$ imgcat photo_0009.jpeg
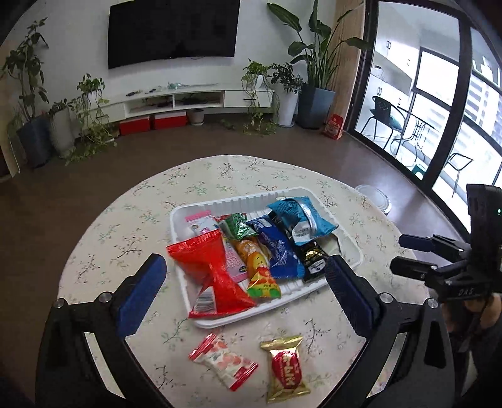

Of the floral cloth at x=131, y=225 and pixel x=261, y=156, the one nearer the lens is the floral cloth at x=131, y=225.
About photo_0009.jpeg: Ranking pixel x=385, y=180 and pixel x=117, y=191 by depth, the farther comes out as pixel x=385, y=180.
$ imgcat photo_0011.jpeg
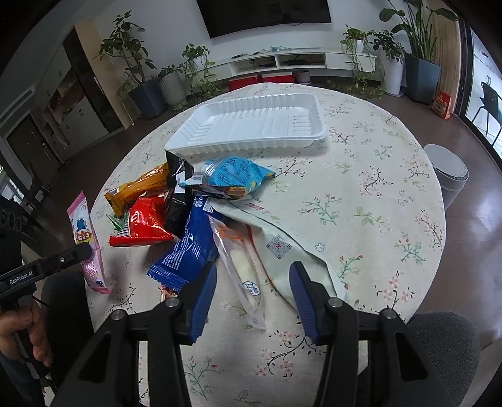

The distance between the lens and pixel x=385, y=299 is 12.8 centimetres.
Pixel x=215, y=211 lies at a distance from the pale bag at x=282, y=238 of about 8.1 centimetres.
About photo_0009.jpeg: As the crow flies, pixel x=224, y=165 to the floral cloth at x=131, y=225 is 25.5 centimetres.
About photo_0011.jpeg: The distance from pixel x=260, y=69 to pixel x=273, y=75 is 15.5 centimetres.
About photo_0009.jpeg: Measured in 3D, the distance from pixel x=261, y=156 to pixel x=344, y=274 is 151.3 centimetres.
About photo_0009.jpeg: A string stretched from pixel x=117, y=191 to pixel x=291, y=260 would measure 122.7 centimetres.
